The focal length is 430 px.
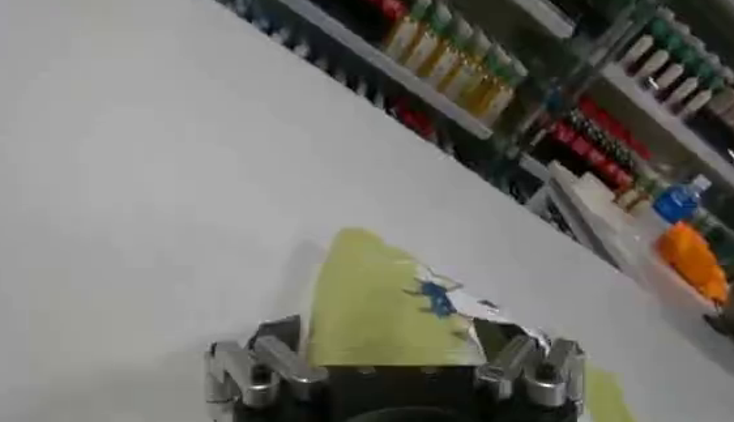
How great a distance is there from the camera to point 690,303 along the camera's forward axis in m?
0.924

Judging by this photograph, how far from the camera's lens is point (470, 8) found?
1.508 meters

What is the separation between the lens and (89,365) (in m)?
0.158

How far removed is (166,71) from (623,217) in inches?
50.72

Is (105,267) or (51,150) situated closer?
(105,267)

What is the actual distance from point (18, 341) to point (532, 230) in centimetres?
58.8

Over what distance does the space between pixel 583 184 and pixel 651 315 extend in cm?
59.3

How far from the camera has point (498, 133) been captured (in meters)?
1.363

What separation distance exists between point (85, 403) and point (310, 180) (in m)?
0.230

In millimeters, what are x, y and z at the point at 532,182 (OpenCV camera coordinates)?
(600, -104, 1572)

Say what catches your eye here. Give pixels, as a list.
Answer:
- T-shirt (383, 302)

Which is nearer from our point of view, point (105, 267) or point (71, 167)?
point (105, 267)

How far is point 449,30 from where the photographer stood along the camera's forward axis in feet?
4.156

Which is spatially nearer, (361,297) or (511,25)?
(361,297)

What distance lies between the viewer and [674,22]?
1.281 metres

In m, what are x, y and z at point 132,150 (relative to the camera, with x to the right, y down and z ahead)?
(-0.140, -0.036, 0.256)

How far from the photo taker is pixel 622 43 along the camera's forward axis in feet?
3.781

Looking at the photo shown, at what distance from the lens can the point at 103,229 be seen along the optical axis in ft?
0.671
